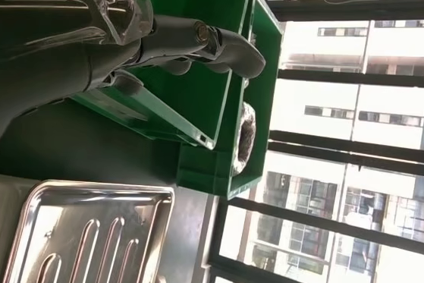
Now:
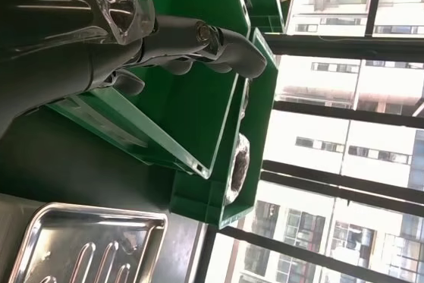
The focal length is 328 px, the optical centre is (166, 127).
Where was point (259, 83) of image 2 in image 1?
[262, 49]
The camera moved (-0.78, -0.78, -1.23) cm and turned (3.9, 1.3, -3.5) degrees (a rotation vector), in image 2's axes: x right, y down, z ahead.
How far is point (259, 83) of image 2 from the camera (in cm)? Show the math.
In image 1: (262, 49)
Lens distortion: small
Without the rotation = (262, 49) rotated by (-3.9, -1.3, 3.5) degrees = (257, 78)
Shift in y = 78 - 83 = -5 px, too small to triangulate
Depth by eye: about 71.7 cm
